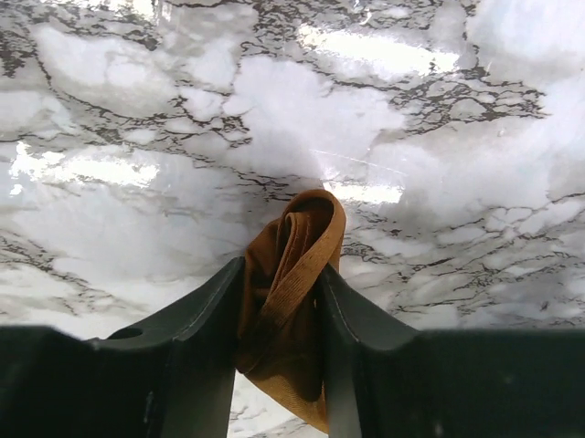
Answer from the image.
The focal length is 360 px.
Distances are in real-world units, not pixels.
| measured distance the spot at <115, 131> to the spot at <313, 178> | 7.2 centimetres. |
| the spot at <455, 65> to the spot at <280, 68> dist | 6.6 centimetres. |
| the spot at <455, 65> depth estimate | 13.1 centimetres. |
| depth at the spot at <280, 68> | 12.1 centimetres. |
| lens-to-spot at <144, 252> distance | 14.3 centimetres. |
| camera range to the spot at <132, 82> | 11.4 centimetres. |
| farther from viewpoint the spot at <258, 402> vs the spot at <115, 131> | The spot at <258, 402>. |
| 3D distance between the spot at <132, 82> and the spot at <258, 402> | 17.2 centimetres. |
